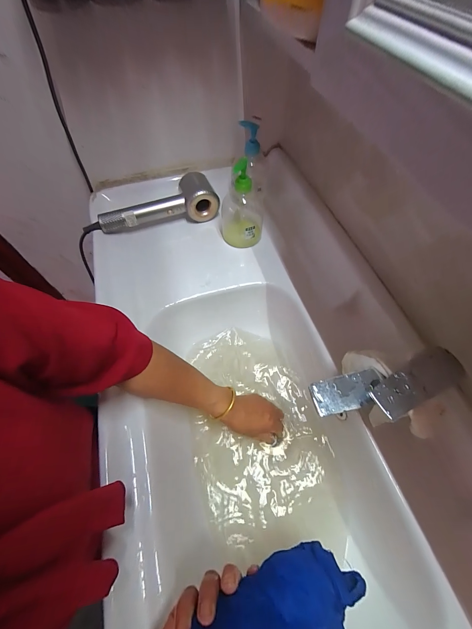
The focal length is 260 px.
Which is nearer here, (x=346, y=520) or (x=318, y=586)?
(x=318, y=586)

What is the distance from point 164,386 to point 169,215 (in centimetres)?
39.1

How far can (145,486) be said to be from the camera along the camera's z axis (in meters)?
0.362

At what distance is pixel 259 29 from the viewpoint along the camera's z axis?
0.429 meters

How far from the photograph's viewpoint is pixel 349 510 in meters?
0.410

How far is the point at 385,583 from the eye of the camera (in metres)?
0.339

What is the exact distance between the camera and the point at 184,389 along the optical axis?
0.378 metres

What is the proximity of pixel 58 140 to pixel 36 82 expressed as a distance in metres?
0.094

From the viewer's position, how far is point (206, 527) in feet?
1.290

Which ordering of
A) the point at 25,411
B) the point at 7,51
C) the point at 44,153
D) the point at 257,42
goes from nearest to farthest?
the point at 25,411, the point at 7,51, the point at 257,42, the point at 44,153

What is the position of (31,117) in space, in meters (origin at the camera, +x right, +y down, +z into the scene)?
(-0.375, -0.362, 0.485)

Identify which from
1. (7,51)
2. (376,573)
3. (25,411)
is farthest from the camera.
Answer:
(7,51)

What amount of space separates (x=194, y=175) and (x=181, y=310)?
1.032 feet

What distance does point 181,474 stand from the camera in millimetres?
429

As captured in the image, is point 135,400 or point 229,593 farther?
point 135,400

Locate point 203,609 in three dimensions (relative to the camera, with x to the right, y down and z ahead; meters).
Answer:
(-0.028, 0.250, 0.223)

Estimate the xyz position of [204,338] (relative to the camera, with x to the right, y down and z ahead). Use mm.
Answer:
(-67, 50, 554)

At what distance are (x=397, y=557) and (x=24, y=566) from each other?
42.5 centimetres

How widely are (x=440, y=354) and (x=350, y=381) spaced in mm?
100

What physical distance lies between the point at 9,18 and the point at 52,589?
66.3 centimetres

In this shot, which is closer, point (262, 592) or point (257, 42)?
point (262, 592)

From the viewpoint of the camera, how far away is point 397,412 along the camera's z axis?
0.244 meters

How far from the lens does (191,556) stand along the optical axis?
367mm
